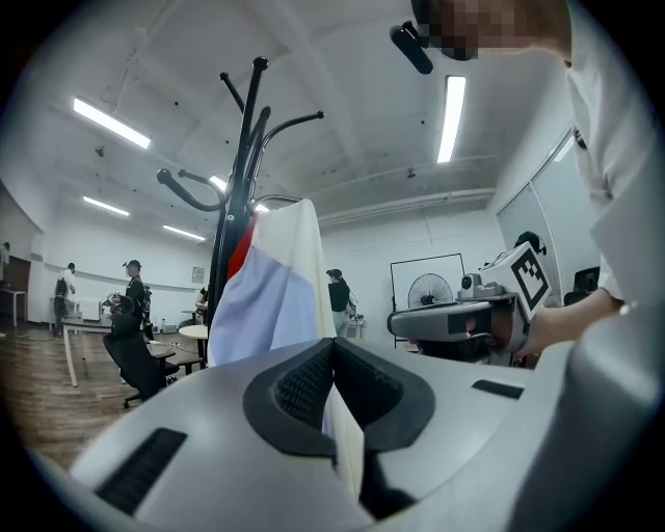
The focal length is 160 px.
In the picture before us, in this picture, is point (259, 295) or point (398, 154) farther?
point (398, 154)

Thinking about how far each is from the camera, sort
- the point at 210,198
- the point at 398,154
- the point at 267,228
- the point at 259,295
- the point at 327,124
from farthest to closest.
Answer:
the point at 210,198 > the point at 398,154 > the point at 327,124 > the point at 267,228 > the point at 259,295

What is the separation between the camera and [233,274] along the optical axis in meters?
0.211

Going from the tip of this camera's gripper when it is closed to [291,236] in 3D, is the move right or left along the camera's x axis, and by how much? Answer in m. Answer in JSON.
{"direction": "left", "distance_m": 0.068}

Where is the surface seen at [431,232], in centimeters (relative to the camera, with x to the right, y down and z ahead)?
(200.8, -65.8, 282.5)

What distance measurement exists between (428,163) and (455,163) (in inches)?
36.90

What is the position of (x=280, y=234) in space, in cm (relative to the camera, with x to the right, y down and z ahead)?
(-8.0, -4.7, 23.2)

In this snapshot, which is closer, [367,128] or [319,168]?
[367,128]

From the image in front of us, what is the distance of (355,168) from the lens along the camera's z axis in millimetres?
2959

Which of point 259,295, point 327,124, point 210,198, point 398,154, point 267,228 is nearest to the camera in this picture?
point 259,295

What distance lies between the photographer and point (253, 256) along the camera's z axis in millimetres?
220

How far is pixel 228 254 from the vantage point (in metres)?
0.222

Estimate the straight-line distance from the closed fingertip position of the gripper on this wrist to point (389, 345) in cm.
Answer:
313.3

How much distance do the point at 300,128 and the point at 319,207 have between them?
1.796 meters

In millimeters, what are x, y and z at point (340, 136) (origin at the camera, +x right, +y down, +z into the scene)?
(140, -2190, 2239)

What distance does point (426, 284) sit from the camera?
220.3 cm

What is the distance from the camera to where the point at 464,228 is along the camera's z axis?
2.575 metres

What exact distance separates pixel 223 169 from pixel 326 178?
82.96 inches

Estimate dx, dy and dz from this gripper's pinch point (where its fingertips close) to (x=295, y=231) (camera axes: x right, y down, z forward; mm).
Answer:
(-62, -104, 118)

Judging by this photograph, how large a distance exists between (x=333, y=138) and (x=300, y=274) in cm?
301.0

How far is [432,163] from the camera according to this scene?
1.869 meters

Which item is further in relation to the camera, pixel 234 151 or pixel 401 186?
pixel 401 186

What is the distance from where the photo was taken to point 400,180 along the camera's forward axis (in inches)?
110.99

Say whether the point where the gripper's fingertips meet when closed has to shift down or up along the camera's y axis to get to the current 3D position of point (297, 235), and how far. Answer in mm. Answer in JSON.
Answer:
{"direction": "up", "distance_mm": 96}

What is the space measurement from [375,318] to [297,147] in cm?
345.7

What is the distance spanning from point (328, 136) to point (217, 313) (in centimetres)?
303.5

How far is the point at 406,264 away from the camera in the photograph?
255.1 centimetres
